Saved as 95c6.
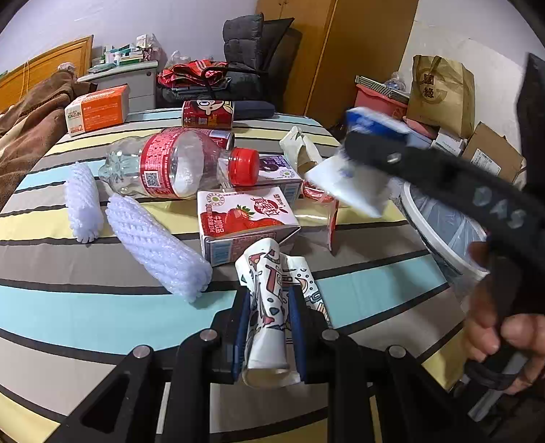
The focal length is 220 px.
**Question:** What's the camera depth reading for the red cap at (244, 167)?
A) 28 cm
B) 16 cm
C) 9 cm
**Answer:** B

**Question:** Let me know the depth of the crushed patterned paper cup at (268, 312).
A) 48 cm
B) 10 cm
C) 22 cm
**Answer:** B

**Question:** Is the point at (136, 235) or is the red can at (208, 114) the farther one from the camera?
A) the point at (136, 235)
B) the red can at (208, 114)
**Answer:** B

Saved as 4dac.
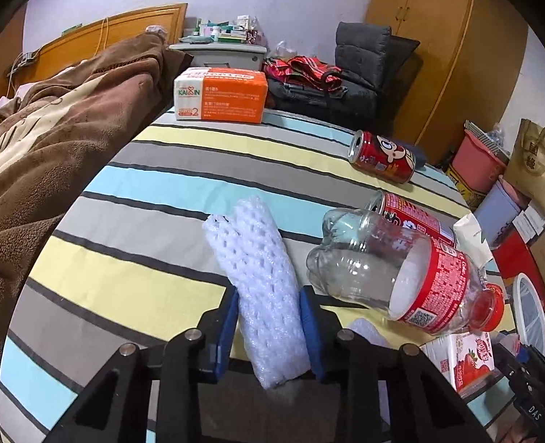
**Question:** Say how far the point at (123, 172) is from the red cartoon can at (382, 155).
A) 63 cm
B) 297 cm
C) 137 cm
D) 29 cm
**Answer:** D

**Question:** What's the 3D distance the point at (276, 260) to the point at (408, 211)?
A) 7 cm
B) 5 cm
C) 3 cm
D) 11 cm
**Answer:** D

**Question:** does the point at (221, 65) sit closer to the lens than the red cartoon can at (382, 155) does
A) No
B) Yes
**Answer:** A

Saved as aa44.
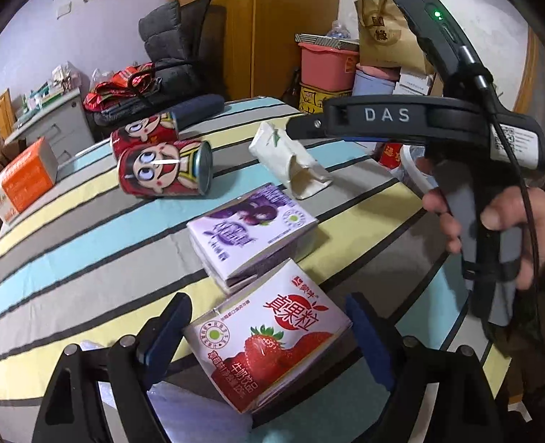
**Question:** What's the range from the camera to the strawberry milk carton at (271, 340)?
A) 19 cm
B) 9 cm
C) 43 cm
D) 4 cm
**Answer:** B

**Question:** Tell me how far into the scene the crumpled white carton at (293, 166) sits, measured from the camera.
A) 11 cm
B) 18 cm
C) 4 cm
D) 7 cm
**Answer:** B

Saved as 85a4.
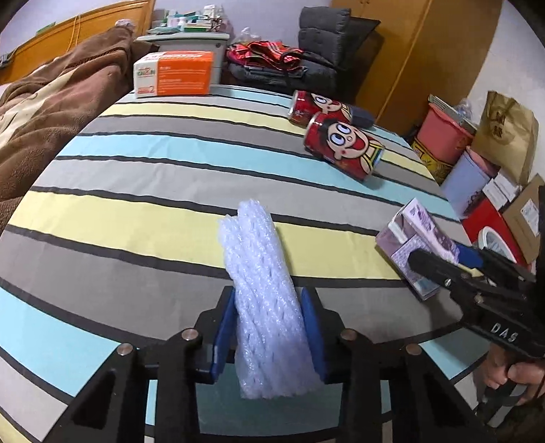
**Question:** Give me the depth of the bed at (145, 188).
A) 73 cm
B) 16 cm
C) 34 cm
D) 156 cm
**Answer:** B

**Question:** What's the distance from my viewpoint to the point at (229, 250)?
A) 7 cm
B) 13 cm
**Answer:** B

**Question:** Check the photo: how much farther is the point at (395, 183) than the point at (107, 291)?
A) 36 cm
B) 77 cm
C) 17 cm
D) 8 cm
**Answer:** C

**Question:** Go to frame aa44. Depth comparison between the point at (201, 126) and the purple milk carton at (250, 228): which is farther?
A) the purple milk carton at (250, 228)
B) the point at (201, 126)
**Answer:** B

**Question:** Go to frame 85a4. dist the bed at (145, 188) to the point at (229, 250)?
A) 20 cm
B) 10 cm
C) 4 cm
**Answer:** B

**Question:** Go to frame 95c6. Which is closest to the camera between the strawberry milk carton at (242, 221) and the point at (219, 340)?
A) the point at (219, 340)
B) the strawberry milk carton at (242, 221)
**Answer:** A

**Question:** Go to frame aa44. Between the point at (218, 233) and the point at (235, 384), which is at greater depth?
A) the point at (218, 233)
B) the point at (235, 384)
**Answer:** A

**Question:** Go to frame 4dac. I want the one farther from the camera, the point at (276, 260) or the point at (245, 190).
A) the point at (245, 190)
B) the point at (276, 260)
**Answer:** A

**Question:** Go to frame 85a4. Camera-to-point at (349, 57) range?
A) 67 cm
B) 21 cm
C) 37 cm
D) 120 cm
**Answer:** A

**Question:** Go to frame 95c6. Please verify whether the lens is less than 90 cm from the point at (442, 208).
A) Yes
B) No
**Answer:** A

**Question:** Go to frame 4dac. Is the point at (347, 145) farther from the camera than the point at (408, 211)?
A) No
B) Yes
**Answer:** B

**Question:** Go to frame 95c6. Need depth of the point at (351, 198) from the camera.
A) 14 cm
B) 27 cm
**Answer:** A

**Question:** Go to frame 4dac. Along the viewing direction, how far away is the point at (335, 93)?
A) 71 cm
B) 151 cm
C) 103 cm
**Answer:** A

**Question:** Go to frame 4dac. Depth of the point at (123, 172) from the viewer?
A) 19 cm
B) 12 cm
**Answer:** A

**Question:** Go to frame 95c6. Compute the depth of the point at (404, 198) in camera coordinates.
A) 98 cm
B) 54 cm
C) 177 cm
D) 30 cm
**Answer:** D

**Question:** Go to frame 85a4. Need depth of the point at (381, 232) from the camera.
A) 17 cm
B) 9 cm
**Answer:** A

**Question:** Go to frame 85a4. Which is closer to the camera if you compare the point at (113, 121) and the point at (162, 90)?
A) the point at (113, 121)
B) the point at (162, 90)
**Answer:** A

